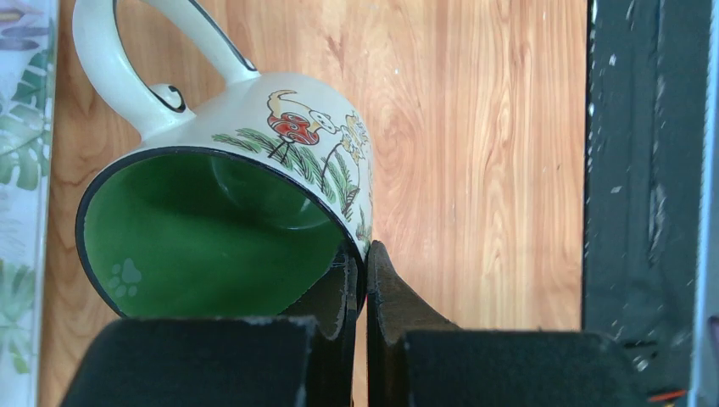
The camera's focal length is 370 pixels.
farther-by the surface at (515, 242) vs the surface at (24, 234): 3.2 inches
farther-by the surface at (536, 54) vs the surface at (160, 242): 5.2 inches
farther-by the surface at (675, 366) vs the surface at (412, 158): 2.7 inches
